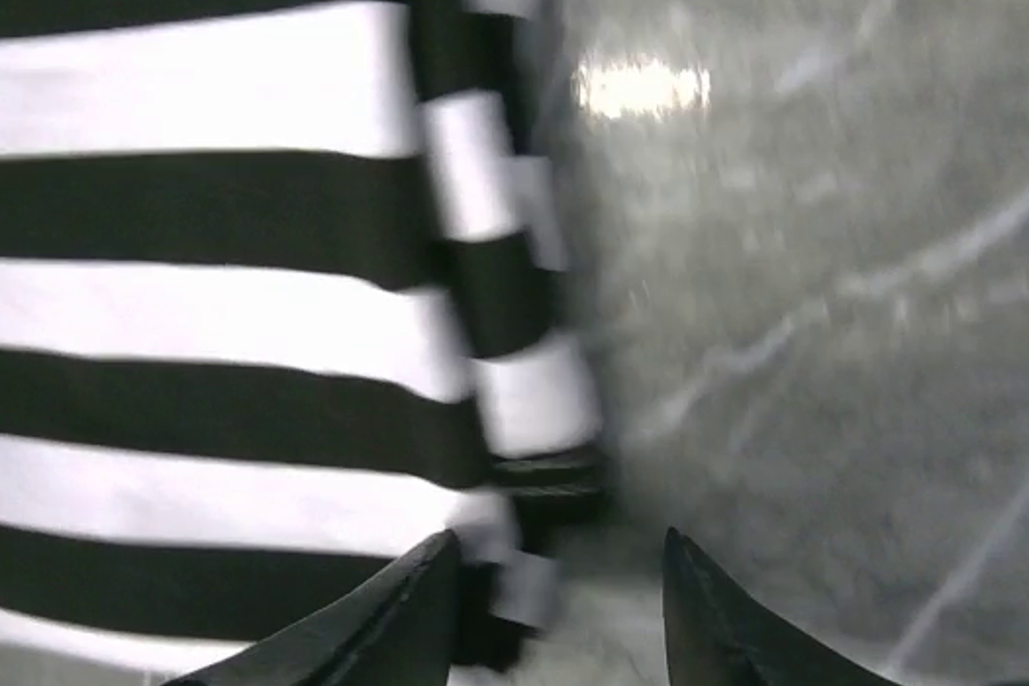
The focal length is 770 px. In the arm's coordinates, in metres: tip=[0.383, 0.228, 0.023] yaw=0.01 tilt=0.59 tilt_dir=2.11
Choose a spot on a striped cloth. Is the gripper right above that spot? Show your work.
Striped cloth: pixel (259, 347)
Spot straight below the gripper: (571, 536)
Error right in the picture ~ -0.057 m
Error up in the picture ~ 0.038 m
Picture right, in the arm's axes = (cos(yaw), sin(yaw)) = (cos(0.01), sin(0.01)) = (1.000, 0.010)
Picture up, in the arm's axes = (-sin(yaw), cos(yaw)) = (-0.010, 1.000)
Move = error right * picture right + error up * picture up = -0.057 * (1.000, 0.010) + 0.038 * (-0.010, 1.000) = (-0.057, 0.037) m
Goal = tip + move = (0.383, 0.228) + (-0.057, 0.037) = (0.326, 0.265) m
Length of the move = sqrt((-0.057)**2 + 0.037**2) = 0.068 m
Lined up (within 0.02 m)? 0.068 >= 0.02, so no
